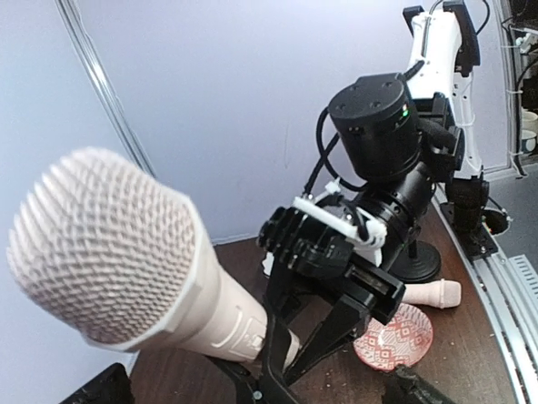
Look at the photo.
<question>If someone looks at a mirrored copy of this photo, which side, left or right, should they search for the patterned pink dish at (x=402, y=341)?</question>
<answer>Left.</answer>
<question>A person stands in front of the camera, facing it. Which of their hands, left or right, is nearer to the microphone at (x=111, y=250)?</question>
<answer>Right.</answer>
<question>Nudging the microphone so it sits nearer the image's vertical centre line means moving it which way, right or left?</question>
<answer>Right.</answer>
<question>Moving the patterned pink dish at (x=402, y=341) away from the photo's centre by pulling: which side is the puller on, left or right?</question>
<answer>Right.</answer>
